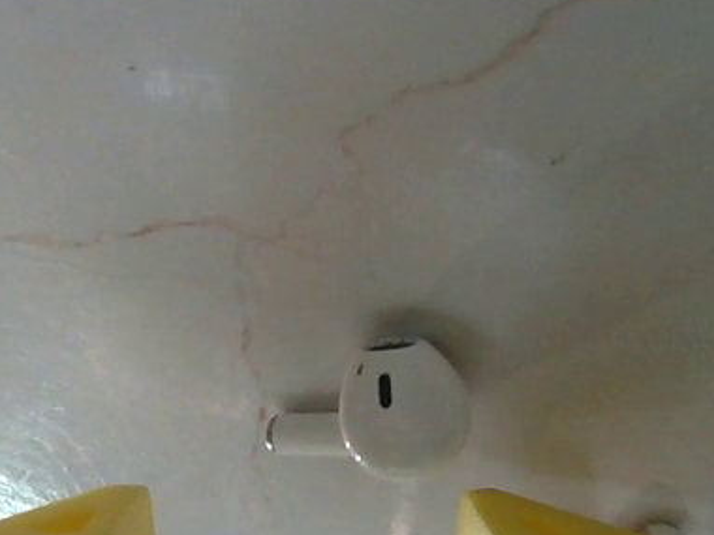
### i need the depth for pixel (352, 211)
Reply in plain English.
Depth: 0.080 metres.

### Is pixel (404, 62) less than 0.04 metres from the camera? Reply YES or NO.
NO.

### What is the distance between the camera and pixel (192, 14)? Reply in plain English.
Pixel (192, 14) sits about 0.069 metres away.

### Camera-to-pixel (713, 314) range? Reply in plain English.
Depth: 0.076 metres.

